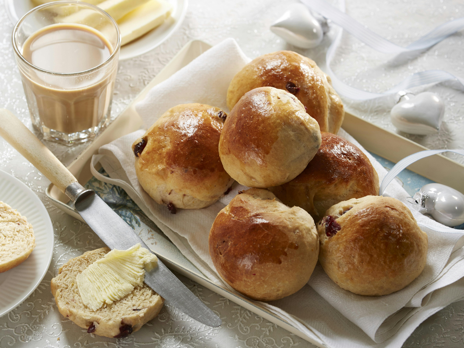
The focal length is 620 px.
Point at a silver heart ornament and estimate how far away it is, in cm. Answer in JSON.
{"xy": [300, 27], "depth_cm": 57.8}
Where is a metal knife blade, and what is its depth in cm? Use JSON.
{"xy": [153, 277], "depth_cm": 40.7}
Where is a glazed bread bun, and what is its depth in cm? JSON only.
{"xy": [292, 82], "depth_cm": 45.0}
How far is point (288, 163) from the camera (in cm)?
39.2
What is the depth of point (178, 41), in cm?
60.0
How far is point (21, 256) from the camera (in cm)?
40.5
